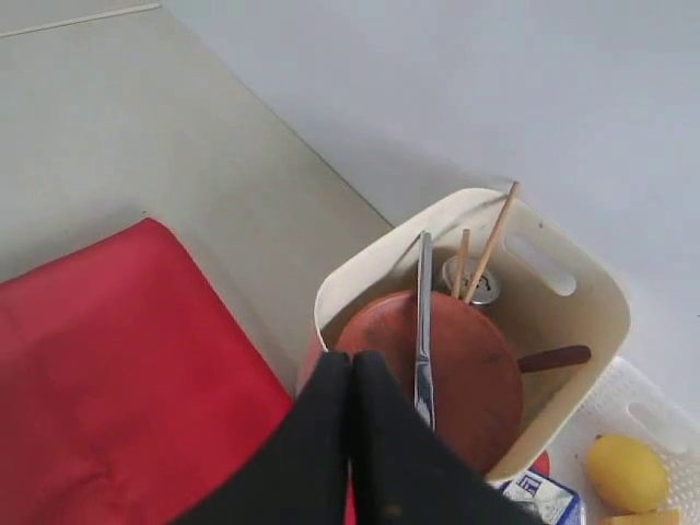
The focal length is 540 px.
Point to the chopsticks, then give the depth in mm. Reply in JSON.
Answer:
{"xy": [489, 243], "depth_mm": 479}

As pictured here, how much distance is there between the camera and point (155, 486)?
0.402m

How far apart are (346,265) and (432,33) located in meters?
0.234

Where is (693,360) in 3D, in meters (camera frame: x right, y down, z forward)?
(0.277, 0.095, 0.435)

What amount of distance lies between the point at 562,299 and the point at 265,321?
275 mm

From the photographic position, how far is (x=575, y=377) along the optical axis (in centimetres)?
41.7

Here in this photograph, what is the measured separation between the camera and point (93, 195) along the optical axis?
56.1 cm

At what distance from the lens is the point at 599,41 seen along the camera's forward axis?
1.263ft

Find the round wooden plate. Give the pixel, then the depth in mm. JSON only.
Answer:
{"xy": [470, 383], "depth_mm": 426}

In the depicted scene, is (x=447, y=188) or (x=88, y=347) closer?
(x=88, y=347)

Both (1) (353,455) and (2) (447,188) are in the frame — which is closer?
(1) (353,455)

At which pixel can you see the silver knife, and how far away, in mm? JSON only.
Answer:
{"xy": [423, 317], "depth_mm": 432}

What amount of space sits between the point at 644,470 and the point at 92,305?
1.595 ft

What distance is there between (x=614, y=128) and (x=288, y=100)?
0.398m

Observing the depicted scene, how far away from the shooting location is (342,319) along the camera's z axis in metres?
0.457

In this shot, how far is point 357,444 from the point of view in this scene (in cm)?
10.1

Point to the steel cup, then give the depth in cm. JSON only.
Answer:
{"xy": [481, 288], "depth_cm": 49.0}

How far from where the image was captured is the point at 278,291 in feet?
1.770

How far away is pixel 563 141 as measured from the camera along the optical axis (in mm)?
436

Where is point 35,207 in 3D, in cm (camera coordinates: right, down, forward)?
(-30.7, -3.4, 53.6)

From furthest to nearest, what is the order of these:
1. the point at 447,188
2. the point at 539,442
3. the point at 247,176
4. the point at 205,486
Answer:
the point at 247,176 > the point at 447,188 > the point at 205,486 > the point at 539,442
